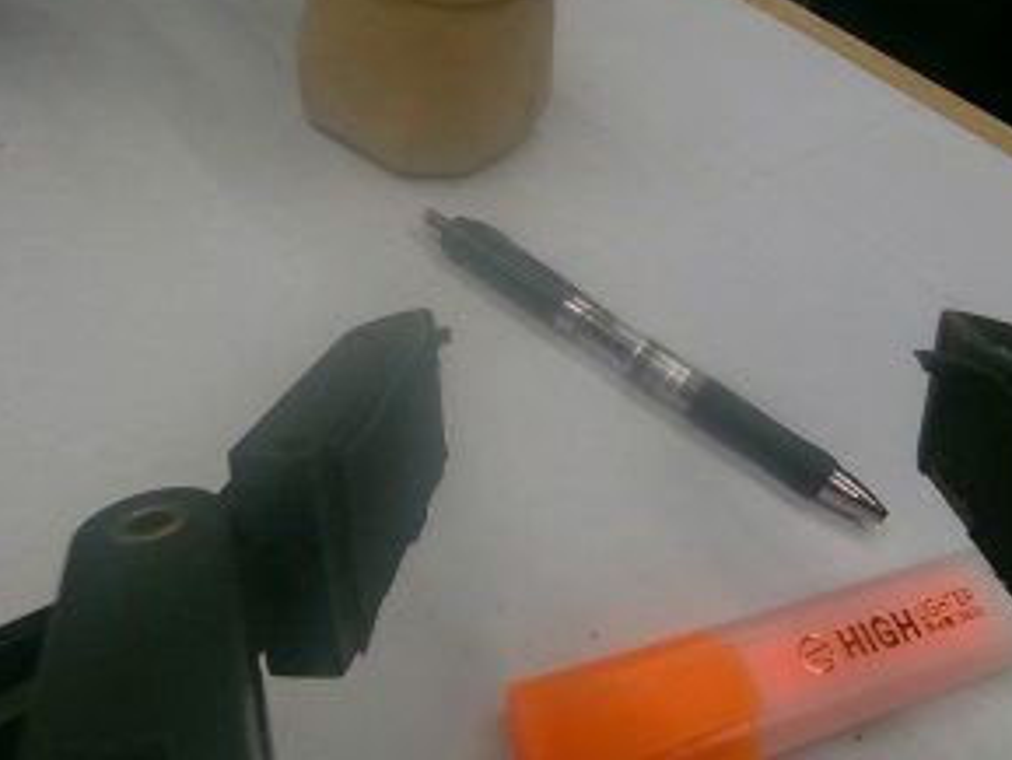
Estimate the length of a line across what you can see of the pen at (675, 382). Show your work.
Real span ≈ 14.9 cm
Opposite edges: (426, 213), (878, 520)
Span in the image = √((878 − 426)² + (520 − 213)²) = 546 px
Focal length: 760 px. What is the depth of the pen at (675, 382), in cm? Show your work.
Distance from the camera = focal length × real span ÷ span in the image = 760 × 14.9 ÷ 546 = 20.7 cm
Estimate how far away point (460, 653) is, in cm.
14.2
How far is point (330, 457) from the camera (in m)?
0.067
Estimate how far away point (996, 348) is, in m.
0.087
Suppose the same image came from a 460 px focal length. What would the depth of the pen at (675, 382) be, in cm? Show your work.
Distance from the camera = focal length × real span ÷ span in the image = 460 × 14.9 ÷ 546 = 12.6 cm
